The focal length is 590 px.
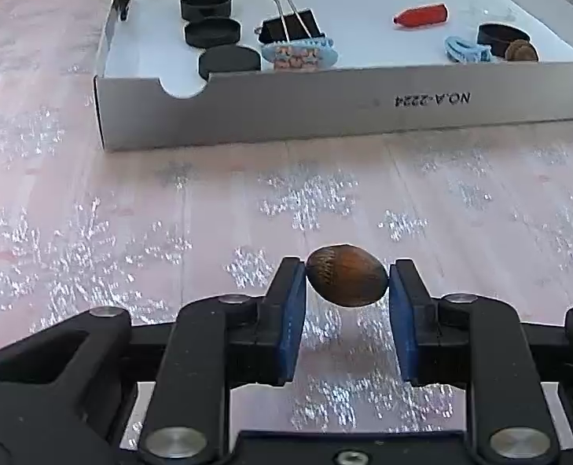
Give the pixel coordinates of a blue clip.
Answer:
(465,50)

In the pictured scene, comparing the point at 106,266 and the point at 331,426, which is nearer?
the point at 331,426

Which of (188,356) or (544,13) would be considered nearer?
(188,356)

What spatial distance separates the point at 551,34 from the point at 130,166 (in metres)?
0.301

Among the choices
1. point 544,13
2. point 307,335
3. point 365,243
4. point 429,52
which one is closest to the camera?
point 307,335

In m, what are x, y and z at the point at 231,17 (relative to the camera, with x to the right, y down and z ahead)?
(-0.038, -0.137, 0.360)

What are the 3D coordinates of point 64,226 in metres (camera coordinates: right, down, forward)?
(-0.085, 0.000, 0.213)

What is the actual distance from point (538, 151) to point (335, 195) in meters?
0.105

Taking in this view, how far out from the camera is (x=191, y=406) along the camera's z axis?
73 mm

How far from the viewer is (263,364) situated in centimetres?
10.0

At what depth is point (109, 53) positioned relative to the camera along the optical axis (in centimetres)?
27.3

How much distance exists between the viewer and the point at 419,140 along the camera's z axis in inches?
10.21

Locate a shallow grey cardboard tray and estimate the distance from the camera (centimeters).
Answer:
[380, 104], 25.1 centimeters

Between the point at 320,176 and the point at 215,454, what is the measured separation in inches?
7.24

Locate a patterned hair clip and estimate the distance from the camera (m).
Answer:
(298, 54), 0.298 m

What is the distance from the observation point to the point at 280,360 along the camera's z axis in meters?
0.100

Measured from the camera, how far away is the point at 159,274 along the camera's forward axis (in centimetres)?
19.8

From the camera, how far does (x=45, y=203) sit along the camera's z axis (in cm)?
22.1

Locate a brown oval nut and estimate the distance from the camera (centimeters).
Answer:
(347, 275), 15.7 centimeters

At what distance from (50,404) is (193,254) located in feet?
0.449

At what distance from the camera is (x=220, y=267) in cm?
20.1
